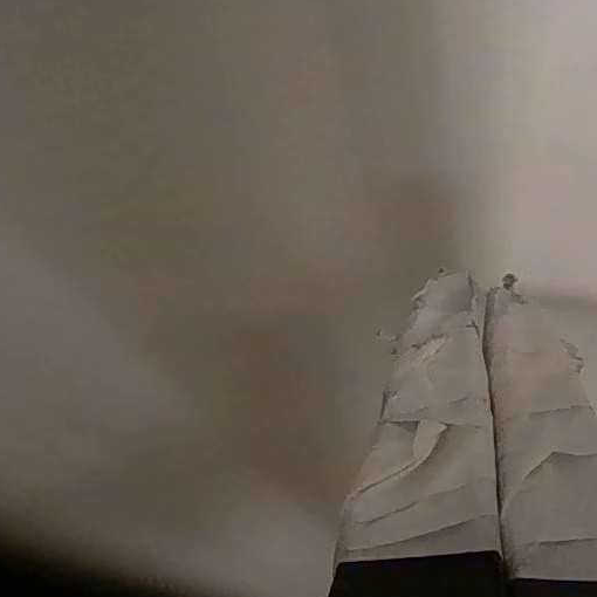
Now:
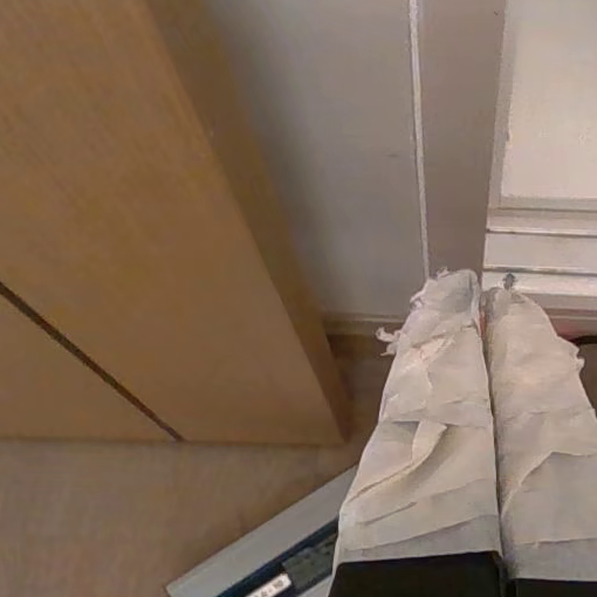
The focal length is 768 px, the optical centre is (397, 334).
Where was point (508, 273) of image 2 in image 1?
hidden
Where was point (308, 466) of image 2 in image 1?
out of view
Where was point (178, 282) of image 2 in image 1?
out of view
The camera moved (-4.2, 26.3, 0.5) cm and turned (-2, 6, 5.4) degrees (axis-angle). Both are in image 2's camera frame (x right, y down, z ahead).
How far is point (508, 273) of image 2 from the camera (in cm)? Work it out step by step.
Match in image 1: hidden, so can't triangulate
Estimated depth ≈ 72.4 cm
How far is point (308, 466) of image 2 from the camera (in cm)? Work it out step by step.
Match in image 1: out of view, so can't triangulate
Estimated depth ≈ 73.1 cm
